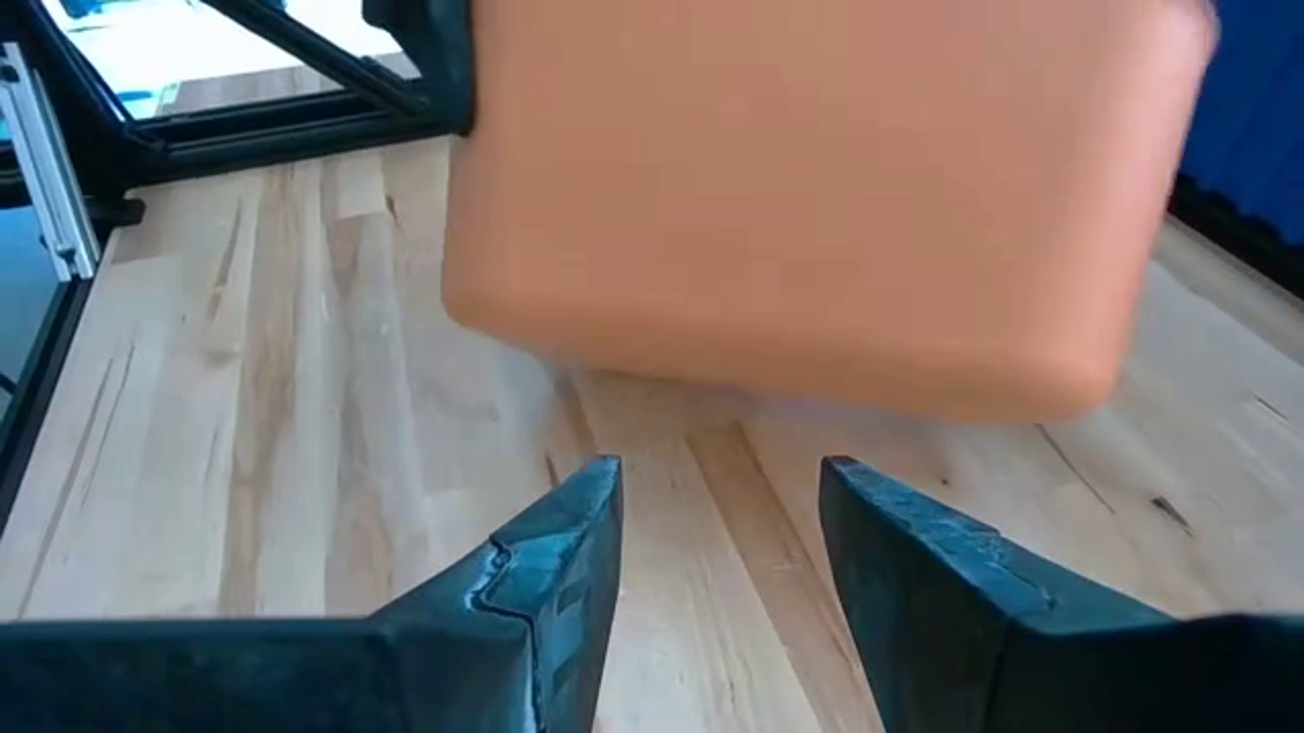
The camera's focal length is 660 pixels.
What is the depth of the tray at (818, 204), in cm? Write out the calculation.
Actual span ≈ 23.3 cm
Edges: (449, 211), (1164, 211)
Apparent span = 1164 − 449 = 715 px
Depth = focal length × actual span ÷ apparent span = 660 × 23.3 ÷ 715 = 21.5 cm
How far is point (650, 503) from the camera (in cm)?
31.4
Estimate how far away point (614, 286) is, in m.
0.220
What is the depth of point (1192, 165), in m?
0.453
